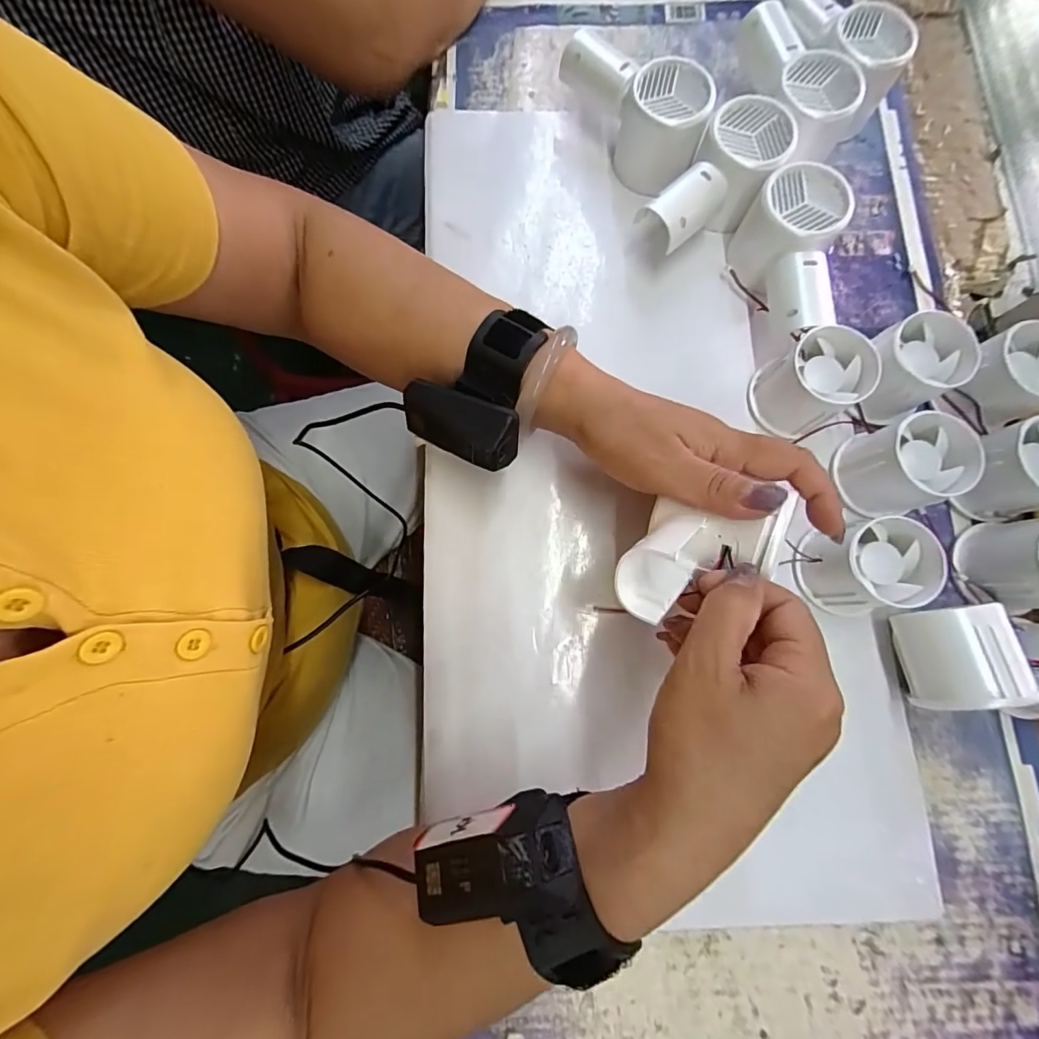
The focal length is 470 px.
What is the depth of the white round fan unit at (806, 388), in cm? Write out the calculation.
Edge pixels: (757, 425), (868, 338)
True size ≈ 9.1 cm
Size in the image = √((868 - 757)² + (425 - 338)²) = 141 px
Distance from the camera = focal length × true size / size in the image = 470 × 9.1 / 141 = 30.3 cm
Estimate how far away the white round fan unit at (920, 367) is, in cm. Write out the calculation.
Edge pixels: (860, 405), (979, 344)
True size ≈ 8.5 cm
Size in the image = √((979 - 860)² + (405 - 344)²) = 134 px
Distance from the camera = focal length × true size / size in the image = 470 × 8.5 / 134 = 29.8 cm
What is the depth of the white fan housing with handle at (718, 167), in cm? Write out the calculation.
Edge pixels: (780, 104), (664, 254)
True size ≈ 13.0 cm
Size in the image = √((780 - 664)² + (254 - 104)²) = 190 px
Distance from the camera = focal length × true size / size in the image = 470 × 13.0 / 190 = 32.2 cm
